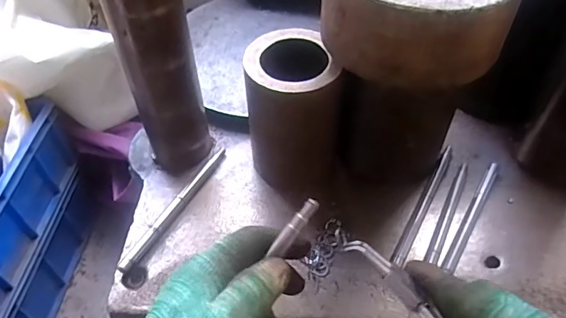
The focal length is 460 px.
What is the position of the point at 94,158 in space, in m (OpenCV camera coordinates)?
(-0.352, -0.001, 0.856)

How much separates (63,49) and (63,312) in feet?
1.53

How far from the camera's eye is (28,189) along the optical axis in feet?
2.43

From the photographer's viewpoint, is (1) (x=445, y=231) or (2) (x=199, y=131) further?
(2) (x=199, y=131)

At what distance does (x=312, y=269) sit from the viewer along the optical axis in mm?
416

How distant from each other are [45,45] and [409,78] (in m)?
0.63

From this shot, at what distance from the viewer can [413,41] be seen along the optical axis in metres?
0.31

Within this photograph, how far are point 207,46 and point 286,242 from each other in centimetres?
36.4

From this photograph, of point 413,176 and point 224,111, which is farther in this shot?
point 224,111

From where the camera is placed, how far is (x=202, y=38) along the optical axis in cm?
60.5

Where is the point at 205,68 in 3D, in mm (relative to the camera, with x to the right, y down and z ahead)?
(-96, -113, 570)

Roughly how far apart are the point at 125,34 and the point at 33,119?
1.645 ft

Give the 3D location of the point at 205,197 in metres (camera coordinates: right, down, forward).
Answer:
(-0.079, 0.040, 0.466)

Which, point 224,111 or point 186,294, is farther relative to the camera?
point 224,111

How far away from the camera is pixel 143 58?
38.7cm

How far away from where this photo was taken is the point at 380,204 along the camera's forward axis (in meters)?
0.46

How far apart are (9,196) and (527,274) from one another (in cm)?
69.2

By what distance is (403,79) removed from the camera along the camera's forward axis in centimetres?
34.1

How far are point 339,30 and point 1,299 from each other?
66.3 cm

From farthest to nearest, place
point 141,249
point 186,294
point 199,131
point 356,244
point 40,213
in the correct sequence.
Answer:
1. point 40,213
2. point 199,131
3. point 141,249
4. point 356,244
5. point 186,294

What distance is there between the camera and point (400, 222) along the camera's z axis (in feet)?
1.46

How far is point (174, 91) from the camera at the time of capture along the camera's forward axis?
42.7 cm

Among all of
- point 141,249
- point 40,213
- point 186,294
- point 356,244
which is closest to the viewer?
point 186,294
